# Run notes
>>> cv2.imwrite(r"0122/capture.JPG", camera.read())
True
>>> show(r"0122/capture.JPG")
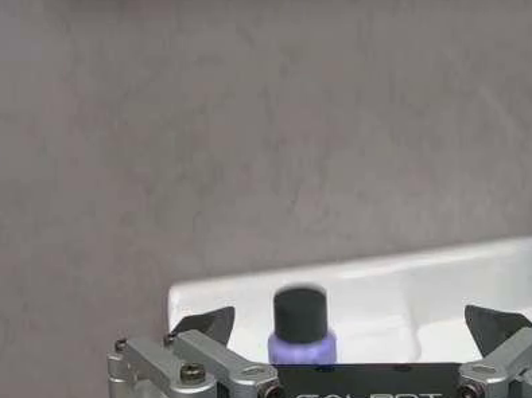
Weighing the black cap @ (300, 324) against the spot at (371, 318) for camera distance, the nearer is the black cap @ (300, 324).
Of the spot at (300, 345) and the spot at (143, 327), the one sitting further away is the spot at (143, 327).
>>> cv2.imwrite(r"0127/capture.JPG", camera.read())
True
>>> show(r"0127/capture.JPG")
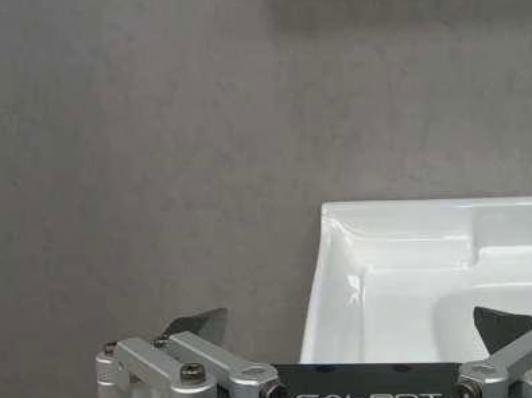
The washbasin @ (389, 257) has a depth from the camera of 71.9cm.
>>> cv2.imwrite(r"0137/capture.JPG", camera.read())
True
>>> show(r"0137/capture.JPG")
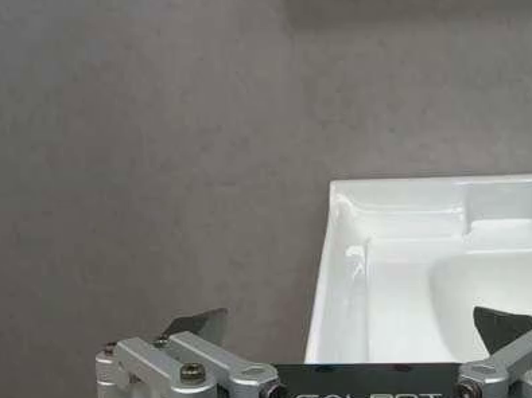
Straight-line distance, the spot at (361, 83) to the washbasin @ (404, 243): 25.1cm.
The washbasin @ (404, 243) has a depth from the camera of 78.3cm.
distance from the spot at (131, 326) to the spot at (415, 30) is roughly 73.4cm
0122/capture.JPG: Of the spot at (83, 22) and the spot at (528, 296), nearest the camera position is the spot at (83, 22).
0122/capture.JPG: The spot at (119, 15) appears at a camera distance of 42.7cm.
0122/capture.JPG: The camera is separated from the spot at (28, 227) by 47.0cm.
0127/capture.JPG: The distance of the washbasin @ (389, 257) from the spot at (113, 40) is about 48.3cm.
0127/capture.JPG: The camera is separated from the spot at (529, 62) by 65.9cm.
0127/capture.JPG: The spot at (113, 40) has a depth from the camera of 74.7cm.
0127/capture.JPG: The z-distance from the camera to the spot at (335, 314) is 58.3cm.
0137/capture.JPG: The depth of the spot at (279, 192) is 88.5cm.
